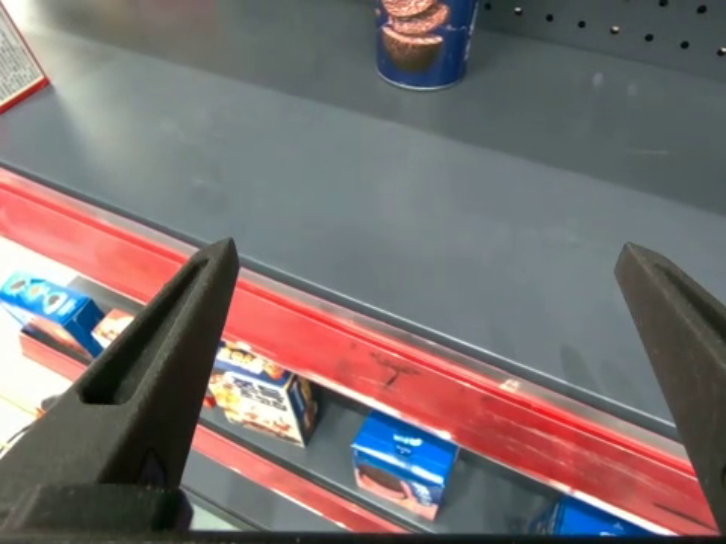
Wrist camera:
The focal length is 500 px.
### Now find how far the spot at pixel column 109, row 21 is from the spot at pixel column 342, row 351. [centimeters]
35.4 cm

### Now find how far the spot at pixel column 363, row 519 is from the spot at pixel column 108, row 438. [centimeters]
50.2 cm

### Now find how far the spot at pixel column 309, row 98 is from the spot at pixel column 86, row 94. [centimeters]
15.1 cm

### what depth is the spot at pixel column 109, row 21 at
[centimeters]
41.4 cm

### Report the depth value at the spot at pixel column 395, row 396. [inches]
9.5 in

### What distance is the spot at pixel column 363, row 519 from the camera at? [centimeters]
51.4 cm

